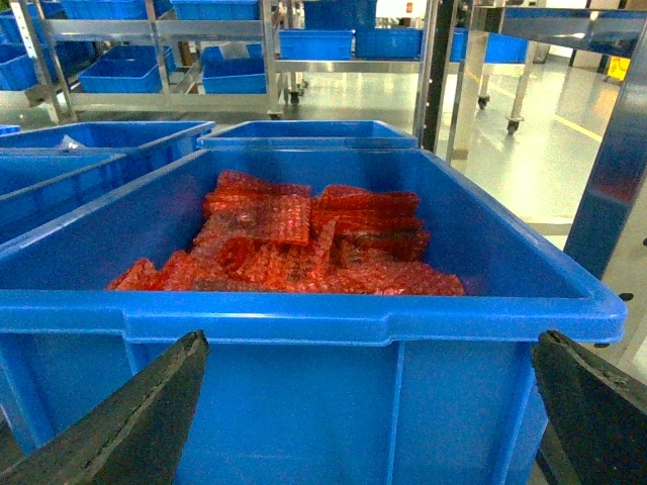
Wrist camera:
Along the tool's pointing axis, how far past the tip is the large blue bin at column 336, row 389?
~7 centimetres.
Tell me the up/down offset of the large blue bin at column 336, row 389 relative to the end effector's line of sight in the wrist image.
10 centimetres down.
